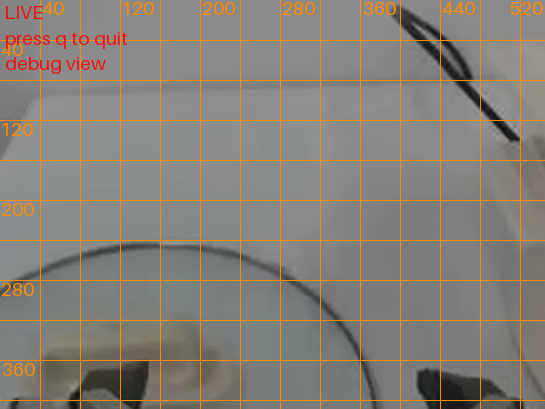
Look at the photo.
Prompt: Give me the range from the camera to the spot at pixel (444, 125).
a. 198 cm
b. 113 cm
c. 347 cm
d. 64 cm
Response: d

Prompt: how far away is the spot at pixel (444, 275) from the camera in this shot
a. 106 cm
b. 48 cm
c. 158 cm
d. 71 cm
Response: b

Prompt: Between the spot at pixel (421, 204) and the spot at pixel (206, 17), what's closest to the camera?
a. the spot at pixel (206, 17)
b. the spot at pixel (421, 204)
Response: b

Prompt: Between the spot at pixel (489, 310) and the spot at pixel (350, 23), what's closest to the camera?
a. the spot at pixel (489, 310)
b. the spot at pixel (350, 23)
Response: a

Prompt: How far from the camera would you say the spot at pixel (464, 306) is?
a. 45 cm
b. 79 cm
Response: a

